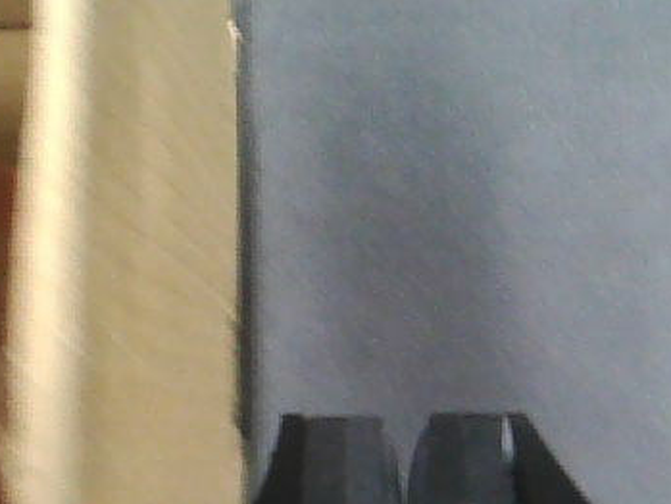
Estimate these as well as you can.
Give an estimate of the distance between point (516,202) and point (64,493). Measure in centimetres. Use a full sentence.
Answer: From point (516,202) to point (64,493) it is 24.4 centimetres.
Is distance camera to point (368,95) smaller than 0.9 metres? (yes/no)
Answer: Yes.
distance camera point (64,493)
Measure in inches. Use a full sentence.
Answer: Seen from the camera, point (64,493) lies at a depth of 6.2 inches.
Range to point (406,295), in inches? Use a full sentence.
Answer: From the viewpoint of this photo, point (406,295) is 14.2 inches away.
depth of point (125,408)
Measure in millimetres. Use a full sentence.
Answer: The estimated depth of point (125,408) from the camera is 192 millimetres.
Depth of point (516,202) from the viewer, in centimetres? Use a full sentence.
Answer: The depth of point (516,202) is 36.5 centimetres.
